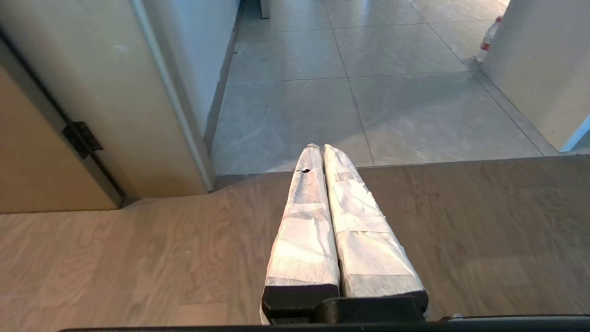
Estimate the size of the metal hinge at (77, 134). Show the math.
True span ≈ 8.5 cm
Edges: (70, 123), (89, 151)
Span in pixels = √((89 - 70)² + (151 - 123)²) = 34 px
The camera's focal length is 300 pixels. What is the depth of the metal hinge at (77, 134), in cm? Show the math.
Distance from the camera = focal length × true span / span in pixels = 300 × 8.5 / 34 = 75.0 cm
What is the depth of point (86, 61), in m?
0.644
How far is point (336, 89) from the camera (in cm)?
138.2
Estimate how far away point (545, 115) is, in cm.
109.1
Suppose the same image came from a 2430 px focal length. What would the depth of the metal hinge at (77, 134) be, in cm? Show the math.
Distance from the camera = focal length × true span / span in pixels = 2430 × 8.5 / 34 = 607.5 cm
